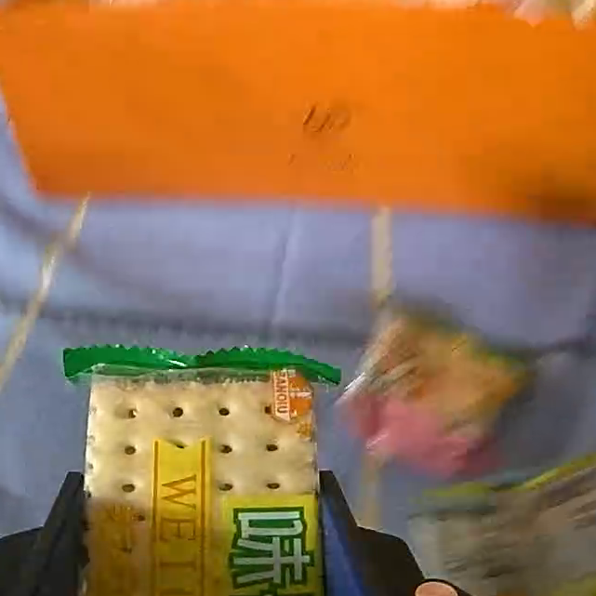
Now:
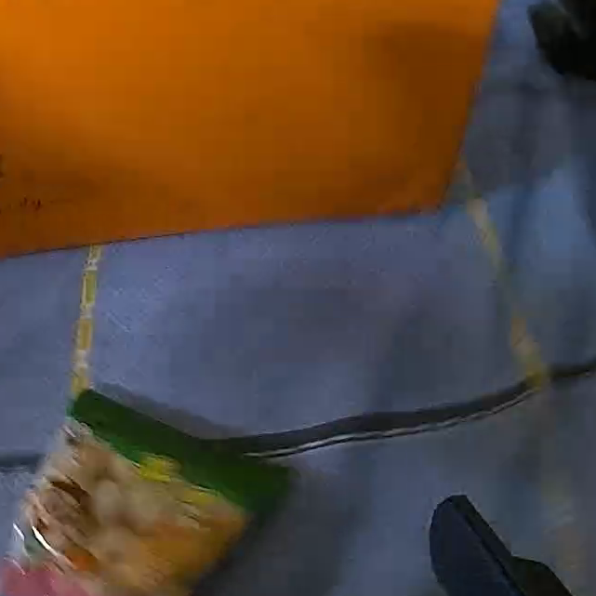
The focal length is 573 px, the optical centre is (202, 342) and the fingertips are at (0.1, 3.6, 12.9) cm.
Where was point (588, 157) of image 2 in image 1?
out of view
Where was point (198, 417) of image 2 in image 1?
[470, 325]
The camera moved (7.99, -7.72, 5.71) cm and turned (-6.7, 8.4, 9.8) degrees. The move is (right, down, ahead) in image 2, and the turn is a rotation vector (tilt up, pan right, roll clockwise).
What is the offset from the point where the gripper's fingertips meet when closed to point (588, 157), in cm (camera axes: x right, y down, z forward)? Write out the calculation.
Same point in image 1: out of view, so can't triangulate
Estimated depth: about 23.1 cm
Right of the camera: about 19.6 cm
Down from the camera: about -9.4 cm
From the fingertips = (right, down, depth) - fingertips = (19.6, -9.4, 23.1) - (0.1, 3.6, 12.9) = (19.5, -13.0, 10.2) cm
Is that point where the fingertips would close? no
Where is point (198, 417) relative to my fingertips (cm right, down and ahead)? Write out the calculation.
Same point in image 1: (470, 325)
Lens distortion: noticeable, but triangulation still works here
With the camera's turn undone = (470, 325) rotated by (6.7, -8.4, -9.8) degrees = (365, 224)
Disparity in y = 224 - 417 = -193 px
Pixels from centre = 224 - 342 = -118 px
Depth = (focal length * move down - pixels from centre * move ahead) / disparity = (573 * (-7.72) - (-118) * 5.71) / (-193) = (-4423.56 - (-673.78)) / (-193) = -3749.78 / (-193) = 19.4 cm
Right of the camera = (x - centre x) * depth / focal length = (198 - 202) * 19.4 / 573 = -0.1 cm
Down from the camera = (y - centre y) * depth / focal length = (417 - 342) * 19.4 / 573 = 2.5 cm
From the fingertips = (right, down, depth) - fingertips = (-0.1, 2.5, 19.4) - (0.1, 3.6, 12.9) = (-0.2, -1.1, 6.5) cm
Is that point where the fingertips would close? no
